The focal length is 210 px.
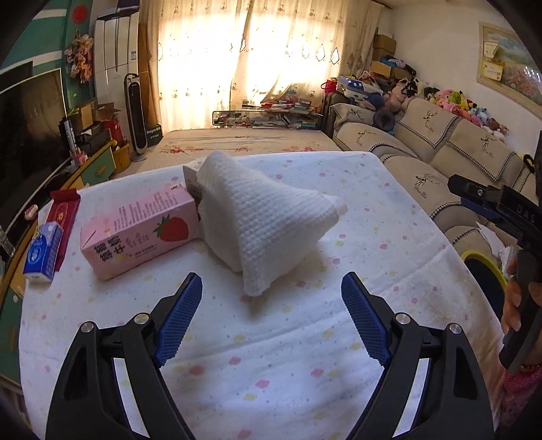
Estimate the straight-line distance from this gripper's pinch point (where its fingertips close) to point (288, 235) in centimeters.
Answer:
3.2

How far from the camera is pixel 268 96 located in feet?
7.476

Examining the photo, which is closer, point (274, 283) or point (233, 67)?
point (274, 283)

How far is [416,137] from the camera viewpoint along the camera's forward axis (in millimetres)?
1432

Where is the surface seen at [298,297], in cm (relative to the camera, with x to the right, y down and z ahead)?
(2.5, 6.4, 17.3)

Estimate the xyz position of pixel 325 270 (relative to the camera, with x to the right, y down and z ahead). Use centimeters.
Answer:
(5.5, 4.7, 19.6)

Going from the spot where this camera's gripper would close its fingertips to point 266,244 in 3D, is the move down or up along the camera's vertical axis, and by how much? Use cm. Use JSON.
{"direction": "up", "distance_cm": 2.1}

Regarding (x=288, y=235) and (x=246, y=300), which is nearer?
(x=288, y=235)

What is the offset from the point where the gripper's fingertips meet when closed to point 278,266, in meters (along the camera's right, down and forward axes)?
(0.007, -0.003, 0.022)

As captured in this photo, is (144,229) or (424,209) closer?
(144,229)

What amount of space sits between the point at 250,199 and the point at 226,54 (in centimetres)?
264.2

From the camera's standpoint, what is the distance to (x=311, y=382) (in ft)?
0.385

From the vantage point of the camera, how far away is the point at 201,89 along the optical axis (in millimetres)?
2055

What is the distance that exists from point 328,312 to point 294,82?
8.975 ft

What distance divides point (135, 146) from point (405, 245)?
240.2 centimetres

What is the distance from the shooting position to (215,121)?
216.0 centimetres

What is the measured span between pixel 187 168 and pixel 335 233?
0.573 ft

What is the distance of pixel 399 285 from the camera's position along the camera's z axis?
0.605ft

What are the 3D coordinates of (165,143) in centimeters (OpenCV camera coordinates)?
(-103.1, -78.5, 176.6)

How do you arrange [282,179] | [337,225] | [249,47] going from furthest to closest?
[249,47] → [282,179] → [337,225]

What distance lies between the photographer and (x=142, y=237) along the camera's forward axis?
0.164m

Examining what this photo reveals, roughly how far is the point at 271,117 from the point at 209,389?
245.3cm

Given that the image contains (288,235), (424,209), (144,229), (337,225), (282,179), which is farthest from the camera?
(424,209)

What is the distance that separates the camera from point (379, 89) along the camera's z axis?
186.6cm

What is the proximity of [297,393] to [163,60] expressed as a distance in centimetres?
288.2

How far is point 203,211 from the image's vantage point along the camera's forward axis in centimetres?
18.3

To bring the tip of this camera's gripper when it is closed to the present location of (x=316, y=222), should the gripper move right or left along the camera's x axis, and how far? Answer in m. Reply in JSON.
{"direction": "right", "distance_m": 0.034}
